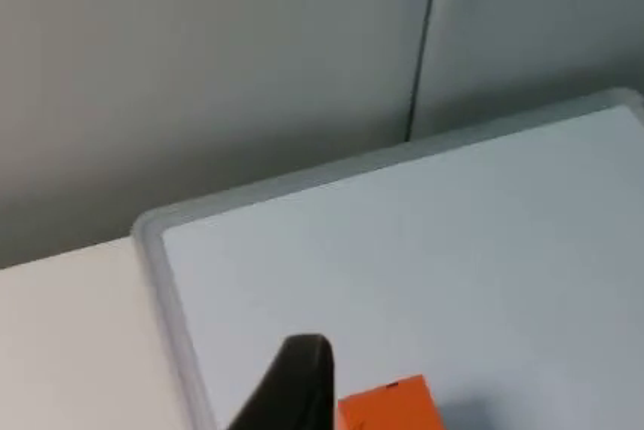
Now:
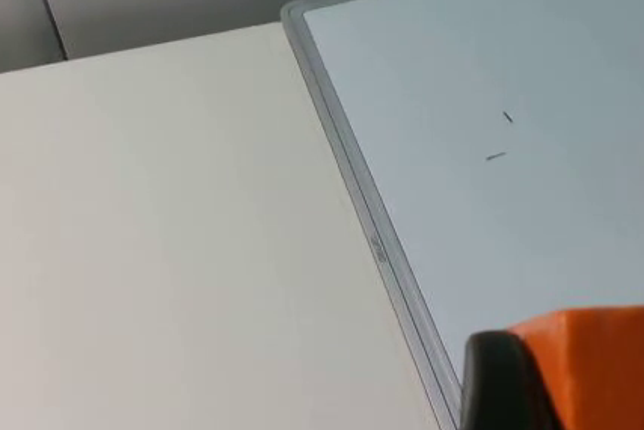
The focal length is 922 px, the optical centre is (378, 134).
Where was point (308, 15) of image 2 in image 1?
[166, 234]
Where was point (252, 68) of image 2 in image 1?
[96, 321]
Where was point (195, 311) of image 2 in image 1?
out of view
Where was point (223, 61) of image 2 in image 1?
[58, 307]
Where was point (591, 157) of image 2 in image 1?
out of view
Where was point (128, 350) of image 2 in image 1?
out of view
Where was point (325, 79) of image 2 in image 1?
[192, 348]
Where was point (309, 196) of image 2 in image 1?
out of view
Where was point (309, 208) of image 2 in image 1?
out of view
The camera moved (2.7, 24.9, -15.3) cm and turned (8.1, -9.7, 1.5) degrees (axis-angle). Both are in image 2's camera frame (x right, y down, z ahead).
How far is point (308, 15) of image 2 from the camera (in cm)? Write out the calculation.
In image 1: (166, 234)
Lens distortion: small
With the camera's turn undone = (166, 234) rotated by (-8.1, 9.7, -1.5) degrees = (327, 369)
Shift in y = 369 − 15 = 354 px
Pixels from centre = 369 − 134 = 235 px
Depth = (focal length × move down − pixels from centre × move ahead) / shift = (922 × 24.9 − 235 × (-15.3)) / 354 = (22957.8 − (-3595.5)) / 354 = 26553.3 / 354 = 75.0 cm
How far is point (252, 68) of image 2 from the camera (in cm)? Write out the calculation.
In image 1: (96, 321)
Lens distortion: small
With the camera's turn undone = (96, 321) rotated by (-8.1, 9.7, -1.5) degrees = (259, 458)
Shift in y = 458 − 68 = 390 px
Pixels from centre = 458 − 134 = 324 px
Depth = (focal length × move down − pixels from centre × move ahead) / shift = (922 × 24.9 − 324 × (-15.3)) / 390 = (22957.8 − (-4957.2)) / 390 = 27915 / 390 = 71.6 cm
